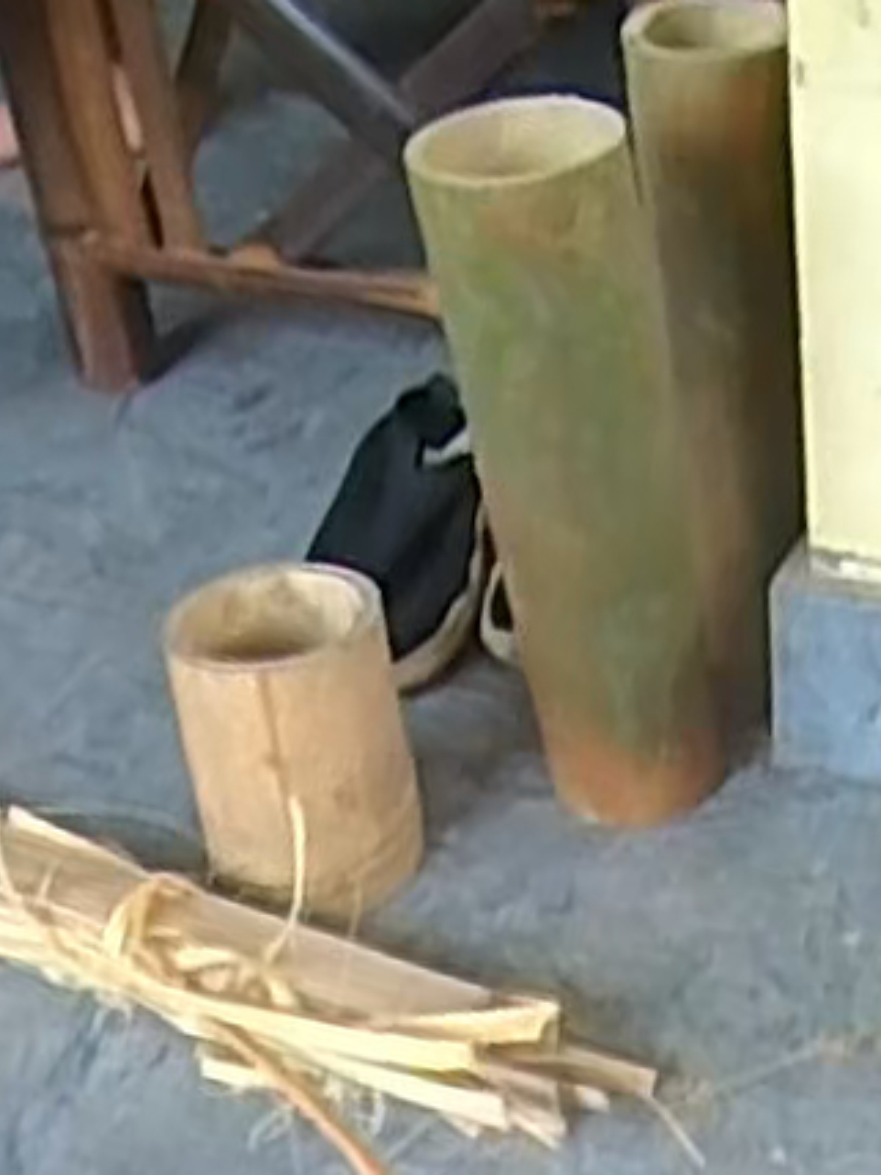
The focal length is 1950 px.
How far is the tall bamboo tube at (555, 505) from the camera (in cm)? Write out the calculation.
Endpoints: (504, 101), (670, 819)
Physical size ≈ 31.0 cm
Size in pixels = √((670 - 504)² + (819 - 101)²) = 737 px
Depth = focal length × physical size / size in pixels = 1950 × 31.0 / 737 = 82.0 cm
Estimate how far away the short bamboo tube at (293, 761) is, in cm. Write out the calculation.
Endpoints: (260, 564), (336, 921)
Physical size ≈ 15.9 cm
Size in pixels = √((336 - 260)² + (921 - 564)²) = 365 px
Depth = focal length × physical size / size in pixels = 1950 × 15.9 / 365 = 84.9 cm
